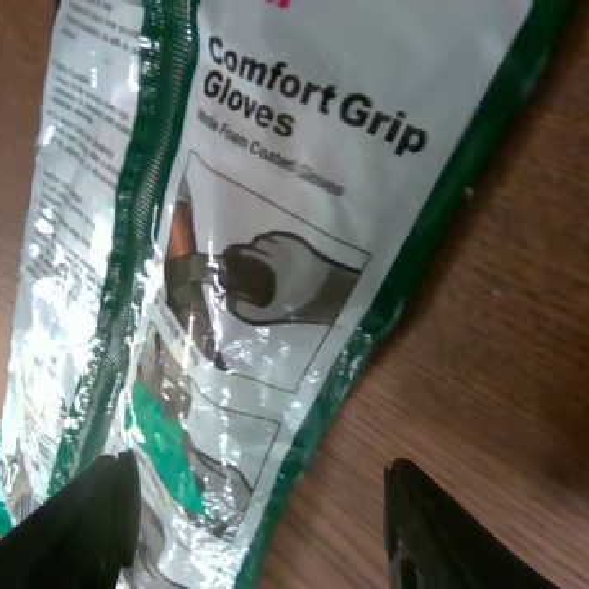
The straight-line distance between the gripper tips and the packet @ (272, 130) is 2.7 in.
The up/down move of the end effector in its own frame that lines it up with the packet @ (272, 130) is 2.2 in up.
